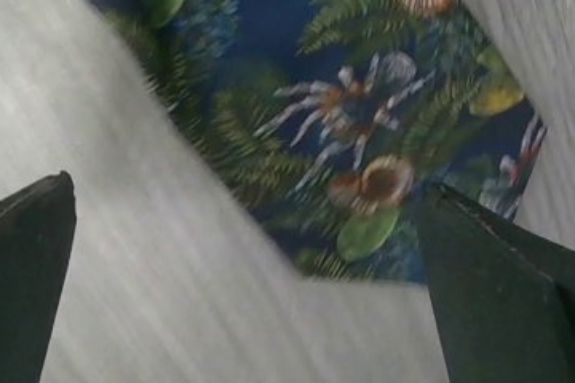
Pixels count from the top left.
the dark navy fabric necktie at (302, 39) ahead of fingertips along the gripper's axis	0.038 meters
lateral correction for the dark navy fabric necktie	right
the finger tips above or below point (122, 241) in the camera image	above
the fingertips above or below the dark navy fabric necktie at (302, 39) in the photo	below
